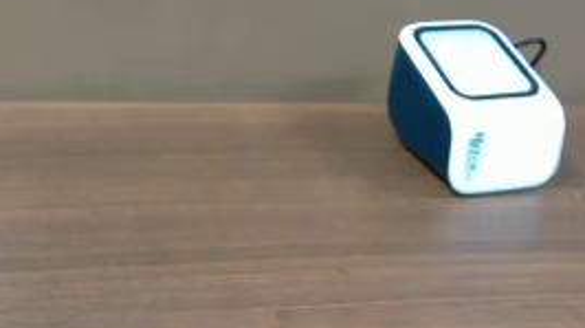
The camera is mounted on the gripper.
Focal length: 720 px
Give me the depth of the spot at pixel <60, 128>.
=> 22.0 in from the camera.
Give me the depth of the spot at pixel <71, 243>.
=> 16.6 in from the camera.
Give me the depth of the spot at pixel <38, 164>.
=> 20.0 in from the camera.
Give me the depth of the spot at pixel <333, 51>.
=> 25.8 in from the camera.
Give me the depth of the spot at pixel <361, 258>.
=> 17.4 in from the camera.
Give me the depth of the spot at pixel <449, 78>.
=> 20.8 in from the camera.
